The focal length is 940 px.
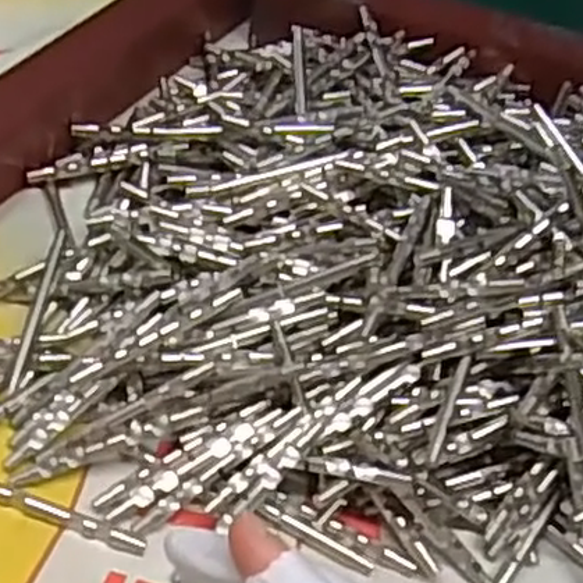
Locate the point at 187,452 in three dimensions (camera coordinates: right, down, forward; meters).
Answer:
(-0.035, 0.055, 0.316)

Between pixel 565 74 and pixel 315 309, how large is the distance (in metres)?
0.19

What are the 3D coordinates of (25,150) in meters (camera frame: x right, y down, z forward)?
(-0.111, -0.059, 0.384)

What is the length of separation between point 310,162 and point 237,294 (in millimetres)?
64

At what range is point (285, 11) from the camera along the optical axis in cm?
44.4

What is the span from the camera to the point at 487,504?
12.93 inches

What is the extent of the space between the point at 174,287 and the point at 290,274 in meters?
0.04

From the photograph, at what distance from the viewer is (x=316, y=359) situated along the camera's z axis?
0.34m

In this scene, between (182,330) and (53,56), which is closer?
(182,330)

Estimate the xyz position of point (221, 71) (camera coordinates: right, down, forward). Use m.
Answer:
(-0.032, -0.101, 0.431)

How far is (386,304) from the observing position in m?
0.33

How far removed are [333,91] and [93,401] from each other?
17.6 cm

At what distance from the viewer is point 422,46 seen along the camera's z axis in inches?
17.27

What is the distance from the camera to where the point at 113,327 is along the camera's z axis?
330 mm

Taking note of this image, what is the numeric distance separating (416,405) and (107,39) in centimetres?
20.8

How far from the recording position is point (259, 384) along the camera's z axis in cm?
31.8

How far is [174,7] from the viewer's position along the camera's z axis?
1.406 feet

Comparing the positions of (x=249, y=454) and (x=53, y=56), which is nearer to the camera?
(x=249, y=454)

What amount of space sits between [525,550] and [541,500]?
18 mm

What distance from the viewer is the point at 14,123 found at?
376 mm
